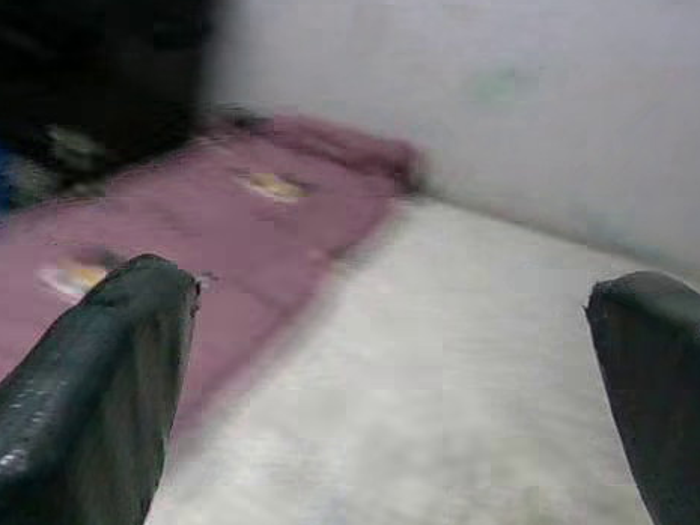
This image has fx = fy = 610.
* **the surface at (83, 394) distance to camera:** 6.3 centimetres
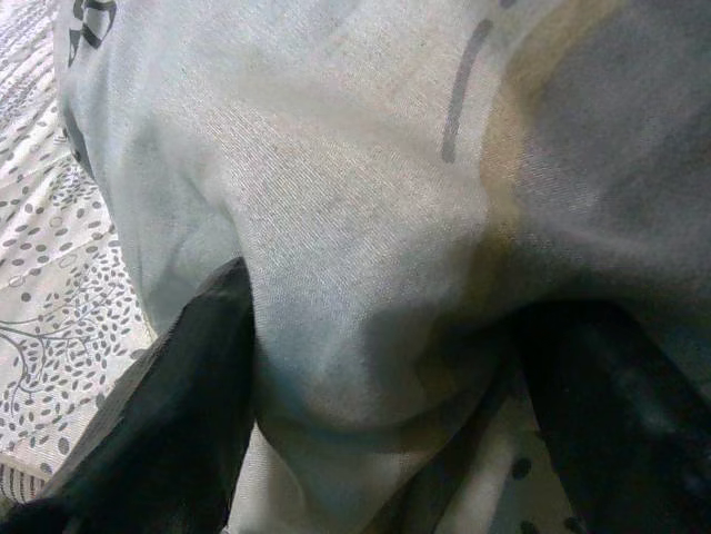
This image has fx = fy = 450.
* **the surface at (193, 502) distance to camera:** 6.4 centimetres
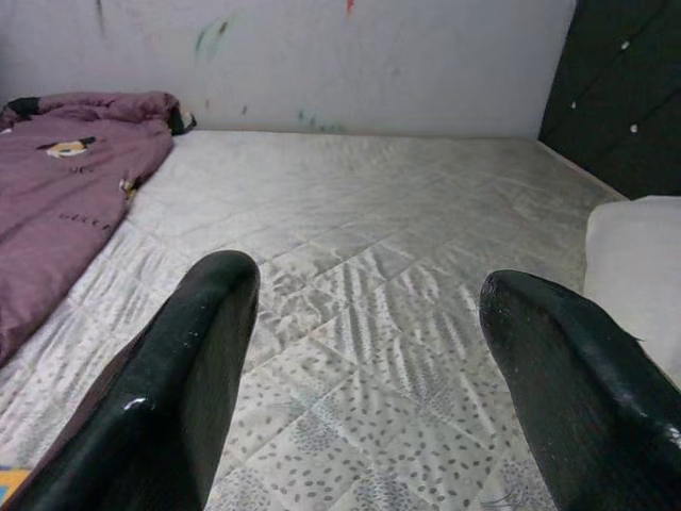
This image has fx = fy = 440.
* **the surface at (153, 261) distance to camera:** 76.2 centimetres
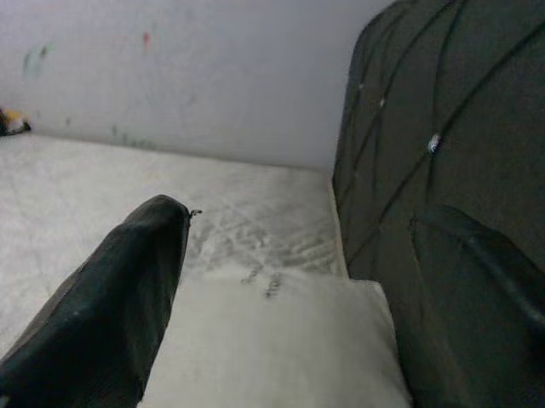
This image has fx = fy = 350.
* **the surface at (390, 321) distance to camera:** 43.3 centimetres
